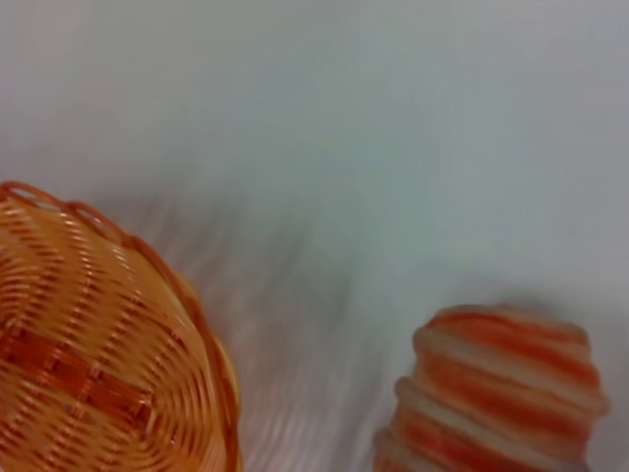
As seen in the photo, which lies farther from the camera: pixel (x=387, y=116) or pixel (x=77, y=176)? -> Pixel (x=77, y=176) is the more distant one.
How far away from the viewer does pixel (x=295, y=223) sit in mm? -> Close to 277 mm.
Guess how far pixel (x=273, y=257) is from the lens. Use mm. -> That's 278 mm.
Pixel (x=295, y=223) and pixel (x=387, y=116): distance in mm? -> It comes to 65 mm.
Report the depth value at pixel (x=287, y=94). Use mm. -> About 288 mm.
